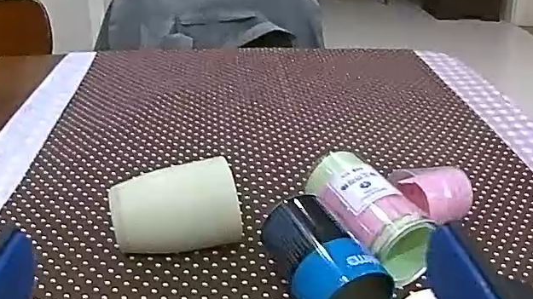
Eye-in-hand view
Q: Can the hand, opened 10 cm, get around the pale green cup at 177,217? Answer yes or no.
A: Yes.
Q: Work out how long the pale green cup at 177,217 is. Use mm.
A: 107 mm.
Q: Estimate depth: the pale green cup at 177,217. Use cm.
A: 42.1 cm.
